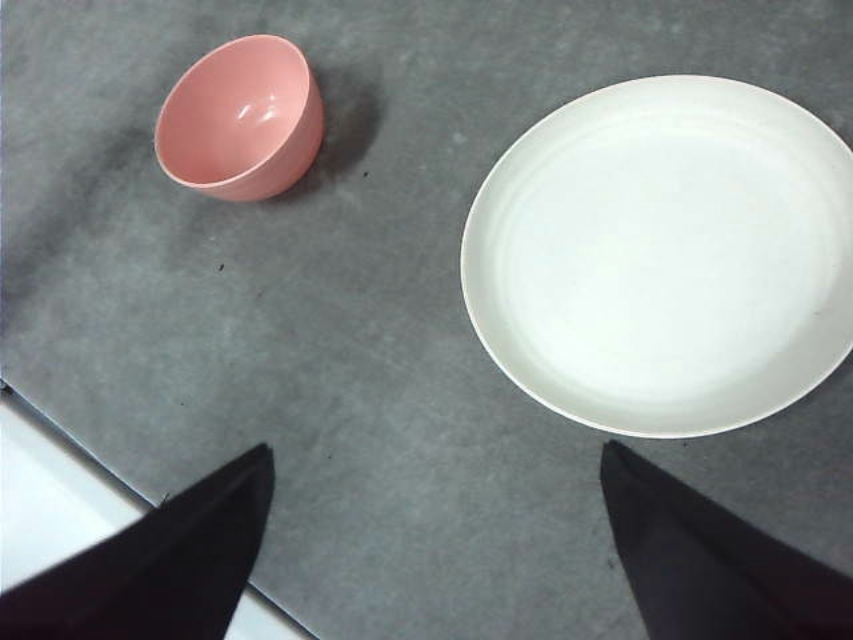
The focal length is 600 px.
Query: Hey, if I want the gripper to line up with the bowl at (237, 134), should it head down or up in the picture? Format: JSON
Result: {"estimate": "up"}
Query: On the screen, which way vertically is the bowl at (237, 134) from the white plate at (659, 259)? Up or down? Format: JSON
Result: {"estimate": "up"}
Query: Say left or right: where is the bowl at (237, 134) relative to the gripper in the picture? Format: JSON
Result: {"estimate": "left"}
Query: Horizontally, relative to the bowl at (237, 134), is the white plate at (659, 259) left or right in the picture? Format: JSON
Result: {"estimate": "right"}
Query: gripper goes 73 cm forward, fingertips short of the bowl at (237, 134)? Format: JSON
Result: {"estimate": false}
